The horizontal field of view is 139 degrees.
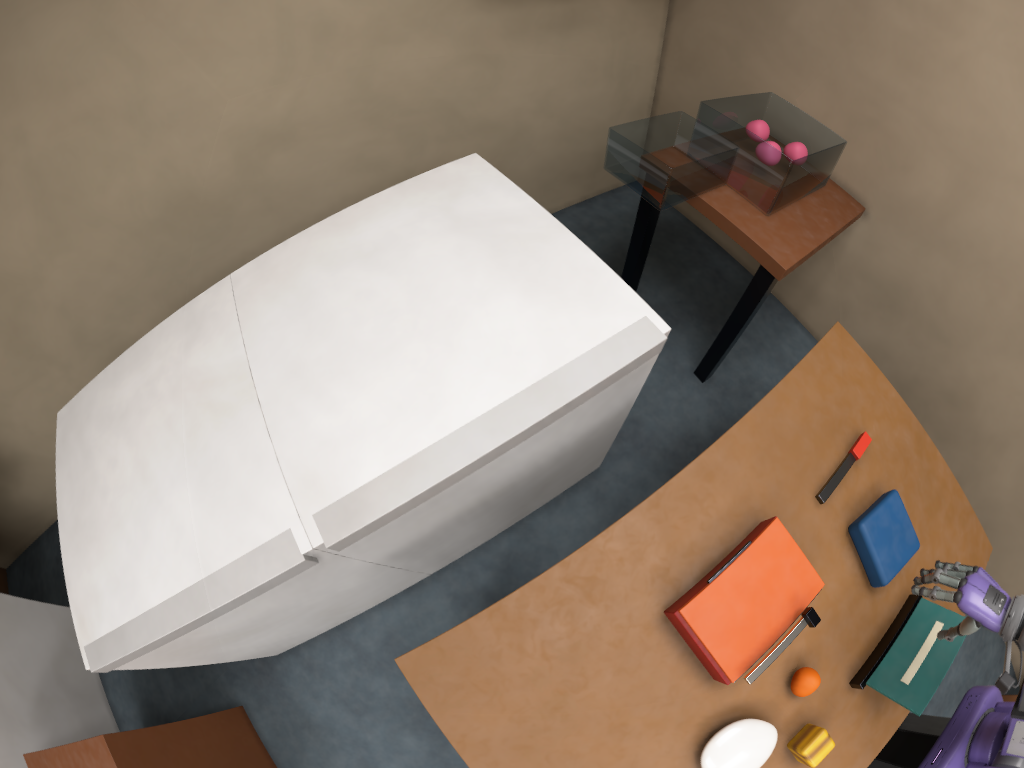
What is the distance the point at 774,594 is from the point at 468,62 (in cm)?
170.6

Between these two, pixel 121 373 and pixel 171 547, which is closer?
pixel 171 547

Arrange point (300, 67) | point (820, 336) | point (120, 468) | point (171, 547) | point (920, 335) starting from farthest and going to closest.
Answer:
point (820, 336), point (920, 335), point (300, 67), point (120, 468), point (171, 547)

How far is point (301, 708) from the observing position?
1051 mm

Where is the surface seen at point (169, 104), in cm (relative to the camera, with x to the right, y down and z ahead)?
(-96.6, -78.9, 71.4)

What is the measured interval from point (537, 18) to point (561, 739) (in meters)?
2.001

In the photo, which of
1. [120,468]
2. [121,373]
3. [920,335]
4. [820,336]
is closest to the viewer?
[120,468]

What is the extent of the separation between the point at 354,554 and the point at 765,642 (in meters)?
0.708

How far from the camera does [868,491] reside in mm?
629

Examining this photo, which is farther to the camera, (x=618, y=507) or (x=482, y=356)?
(x=618, y=507)

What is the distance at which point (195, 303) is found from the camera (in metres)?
0.800

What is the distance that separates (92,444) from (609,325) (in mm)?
1189

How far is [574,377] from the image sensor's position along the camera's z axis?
2.206 ft

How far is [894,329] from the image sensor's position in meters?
1.246

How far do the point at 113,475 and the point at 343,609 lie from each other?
73.0 cm

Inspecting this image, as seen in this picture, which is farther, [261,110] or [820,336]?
[820,336]

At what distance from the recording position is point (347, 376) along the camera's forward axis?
68.8cm

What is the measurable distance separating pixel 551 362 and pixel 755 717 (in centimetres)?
72.3

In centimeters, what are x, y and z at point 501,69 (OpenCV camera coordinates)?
(-3.9, -117.4, 126.6)

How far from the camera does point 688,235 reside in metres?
2.013

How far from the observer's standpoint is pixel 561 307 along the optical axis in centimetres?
73.9

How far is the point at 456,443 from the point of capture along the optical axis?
2.055ft

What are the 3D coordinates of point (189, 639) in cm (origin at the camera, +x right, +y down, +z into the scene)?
(-65.6, 52.0, 56.4)
